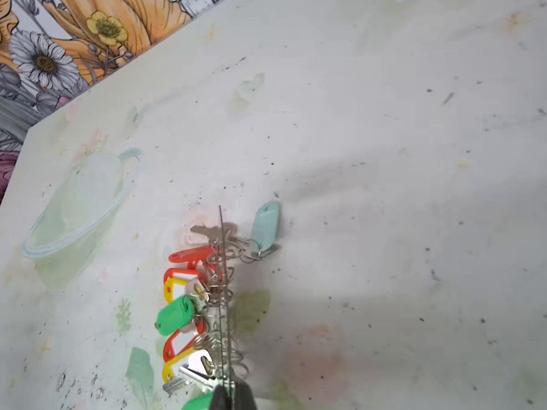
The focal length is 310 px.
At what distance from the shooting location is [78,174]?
444mm

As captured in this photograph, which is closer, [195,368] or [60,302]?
[195,368]

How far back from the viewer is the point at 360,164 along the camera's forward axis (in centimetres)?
24.2

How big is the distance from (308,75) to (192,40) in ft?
0.72

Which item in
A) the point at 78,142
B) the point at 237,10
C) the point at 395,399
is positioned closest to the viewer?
the point at 395,399

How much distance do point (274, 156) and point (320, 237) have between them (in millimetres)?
88

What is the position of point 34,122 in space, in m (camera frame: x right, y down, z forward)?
(-0.574, -0.186, 0.674)

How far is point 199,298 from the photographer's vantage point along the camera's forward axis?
248 millimetres

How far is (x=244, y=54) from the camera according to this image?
362mm

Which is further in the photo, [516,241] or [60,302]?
[60,302]

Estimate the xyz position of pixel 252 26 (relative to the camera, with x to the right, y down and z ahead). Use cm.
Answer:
(-2.8, -19.7, 37.6)

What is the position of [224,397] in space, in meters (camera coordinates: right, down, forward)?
(-0.013, 0.049, 0.078)

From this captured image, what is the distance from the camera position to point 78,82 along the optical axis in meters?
0.59

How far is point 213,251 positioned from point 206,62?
0.24 metres

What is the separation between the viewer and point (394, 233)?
21.2 centimetres

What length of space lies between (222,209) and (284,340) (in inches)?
4.91

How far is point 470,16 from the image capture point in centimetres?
25.2

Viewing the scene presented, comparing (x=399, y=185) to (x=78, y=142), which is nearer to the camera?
(x=399, y=185)

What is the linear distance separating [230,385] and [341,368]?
0.427 feet

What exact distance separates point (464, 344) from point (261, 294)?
0.13 meters

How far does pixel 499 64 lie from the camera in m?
0.23

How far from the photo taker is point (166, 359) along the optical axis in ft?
0.79

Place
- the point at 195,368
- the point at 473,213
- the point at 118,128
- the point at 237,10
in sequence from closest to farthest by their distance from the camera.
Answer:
the point at 473,213 → the point at 195,368 → the point at 237,10 → the point at 118,128
